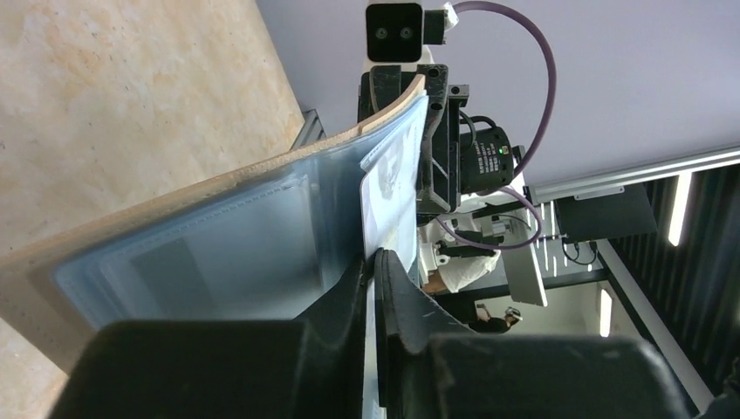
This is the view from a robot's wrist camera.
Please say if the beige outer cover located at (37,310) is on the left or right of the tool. left
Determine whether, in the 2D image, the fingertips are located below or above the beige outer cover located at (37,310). above
